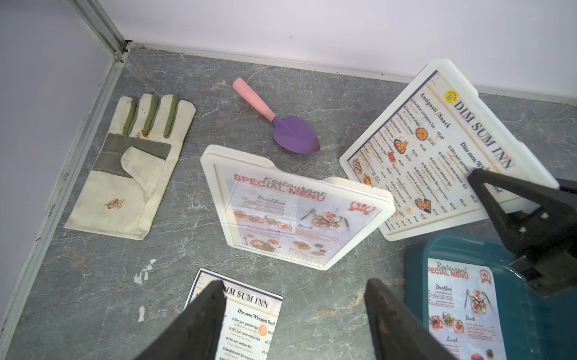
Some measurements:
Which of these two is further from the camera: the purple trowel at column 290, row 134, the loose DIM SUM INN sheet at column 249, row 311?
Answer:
purple trowel
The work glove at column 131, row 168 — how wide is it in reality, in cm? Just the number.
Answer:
13.6
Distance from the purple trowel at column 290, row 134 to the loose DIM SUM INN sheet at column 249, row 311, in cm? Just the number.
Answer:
29.9
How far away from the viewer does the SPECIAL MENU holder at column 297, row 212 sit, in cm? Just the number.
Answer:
20.8
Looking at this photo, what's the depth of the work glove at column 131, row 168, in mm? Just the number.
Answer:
359
